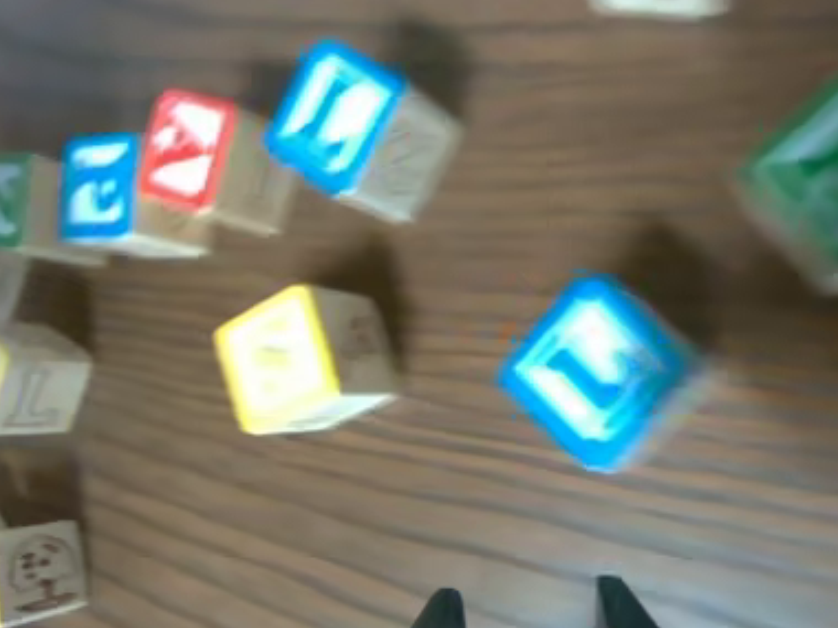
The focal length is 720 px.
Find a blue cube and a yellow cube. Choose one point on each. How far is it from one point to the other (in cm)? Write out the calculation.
Blue cube: pixel (596, 369), depth ~ 14.5 cm
Yellow cube: pixel (307, 358), depth ~ 17.4 cm
Offset across the image ~ 6.7 cm
Depth offset = 17.4 - 14.5 = 2.9 cm
Distance = sqrt(offset across the image**2 + depth offset**2) = sqrt(6.7**2 + 2.9**2) = 7.3 cm
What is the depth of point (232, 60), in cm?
22.7
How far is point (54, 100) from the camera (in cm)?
26.1
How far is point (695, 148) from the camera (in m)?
0.169
